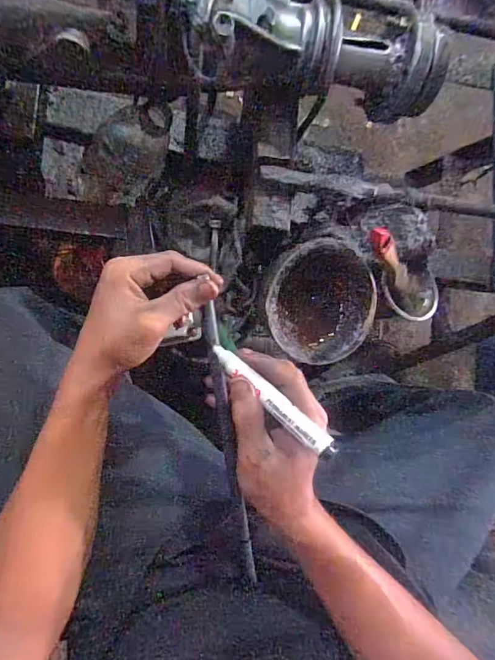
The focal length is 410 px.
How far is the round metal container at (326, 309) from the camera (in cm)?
44.0
